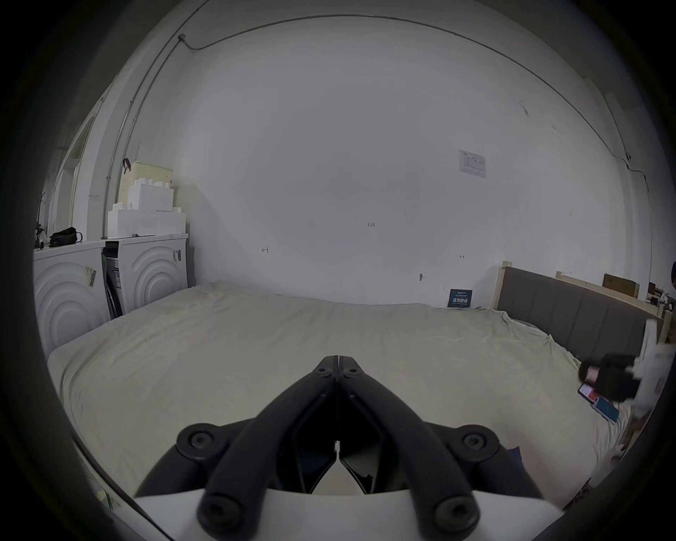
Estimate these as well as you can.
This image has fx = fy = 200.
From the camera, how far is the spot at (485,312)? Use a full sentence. From where the picture was taken, the spot at (485,312) is about 99.4 cm away.
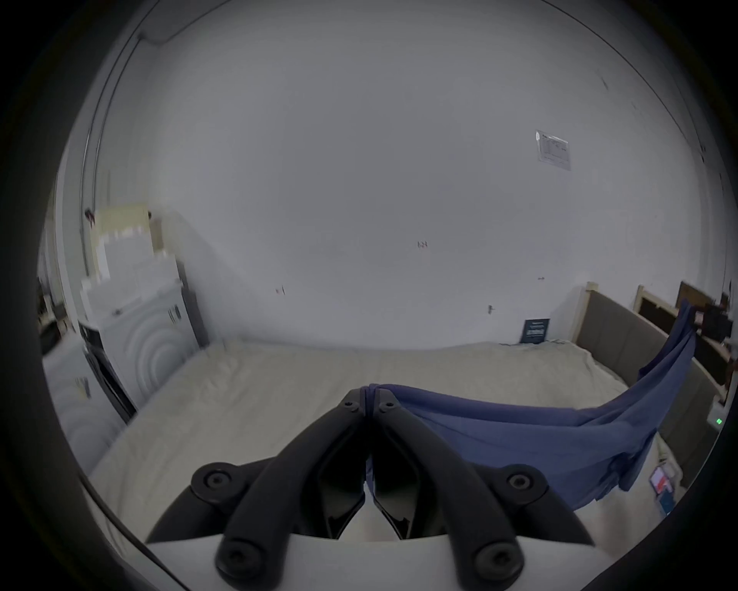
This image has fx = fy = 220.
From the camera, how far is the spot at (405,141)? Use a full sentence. From where the picture was taken, the spot at (405,141) is about 71.1 cm away.
